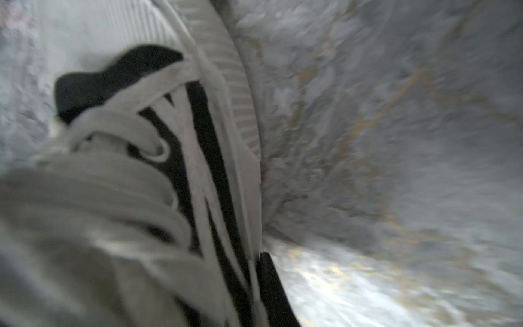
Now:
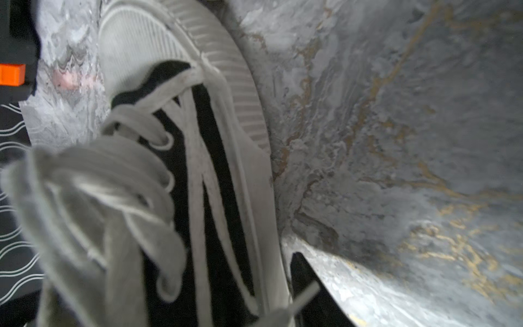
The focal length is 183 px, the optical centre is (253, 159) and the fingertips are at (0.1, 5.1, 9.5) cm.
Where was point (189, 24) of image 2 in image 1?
[184, 5]
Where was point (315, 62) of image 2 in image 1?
[309, 89]
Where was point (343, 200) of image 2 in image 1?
[312, 221]
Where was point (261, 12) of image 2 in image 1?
[262, 19]
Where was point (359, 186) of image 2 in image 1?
[327, 211]
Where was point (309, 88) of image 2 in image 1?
[298, 112]
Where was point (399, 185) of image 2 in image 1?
[361, 215]
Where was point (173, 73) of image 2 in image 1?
[163, 64]
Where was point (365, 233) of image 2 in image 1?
[325, 251]
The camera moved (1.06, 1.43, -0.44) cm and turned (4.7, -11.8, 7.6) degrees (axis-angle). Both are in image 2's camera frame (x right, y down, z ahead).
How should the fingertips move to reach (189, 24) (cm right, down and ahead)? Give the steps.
In image 1: (184, 5)
Lens distortion: small
Corrected for the turn = (184, 5) rotated by (-4.7, 11.8, -7.6) degrees = (211, 44)
Disparity in x = 211 - 189 = 22 px
Pixels from centre = 211 - 253 = -42 px
Depth = (focal length · move right - pixels from centre · move ahead) / disparity = (183 · 1.06 - (-42) · (-0.44)) / 22 = (193.98 - 18.48) / 22 = 175.5 / 22 = 8.0 cm
Right of the camera ≈ -2.8 cm
Down from the camera ≈ -5.5 cm
Offset = (right, down, depth) - fingertips = (-2.8, -5.5, 8.0) - (0.1, 5.1, 9.5) = (-2.9, -10.6, -1.5) cm
Would closing now pinch that exact spot? no
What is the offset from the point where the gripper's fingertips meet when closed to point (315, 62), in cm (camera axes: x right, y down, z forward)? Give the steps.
In image 1: (309, 89)
Lens distortion: small
Corrected for the turn = (309, 89) rotated by (-4.7, 11.8, -7.6) degrees = (341, 91)
Disparity in y = 91 - 62 = 29 px
Pixels from centre = 91 - 159 = -68 px
Depth = (focal length · move down - pixels from centre · move ahead) / disparity = (183 · 1.43 - (-68) · (-0.44)) / 29 = (261.69 - 29.92) / 29 = 231.77 / 29 = 8.0 cm
Right of the camera ≈ 2.7 cm
Down from the camera ≈ -4.0 cm
Offset = (right, down, depth) - fingertips = (2.7, -4.0, 8.0) - (0.1, 5.1, 9.5) = (2.6, -9.1, -1.5) cm
Would closing now pinch that exact spot? no
